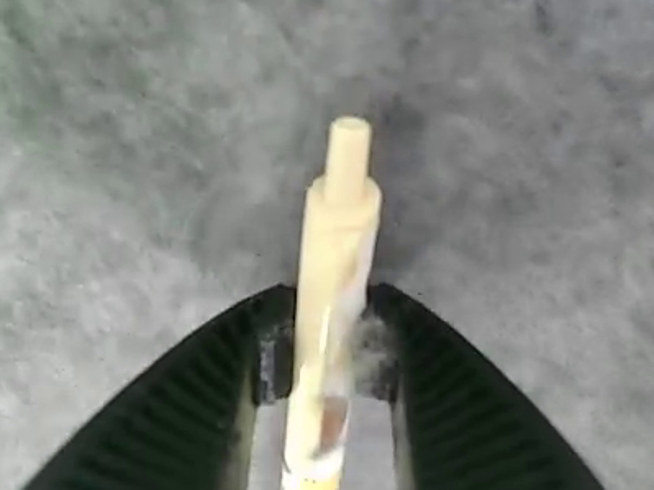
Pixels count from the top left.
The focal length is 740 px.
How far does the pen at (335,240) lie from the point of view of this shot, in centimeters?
approx. 11.1 cm
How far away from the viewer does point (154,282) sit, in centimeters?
approx. 12.9 cm
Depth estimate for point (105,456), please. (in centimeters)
approx. 9.1 cm
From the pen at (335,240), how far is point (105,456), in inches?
approx. 1.7 in
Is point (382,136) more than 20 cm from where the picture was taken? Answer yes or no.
no
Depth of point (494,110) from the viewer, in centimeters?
approx. 11.0 cm
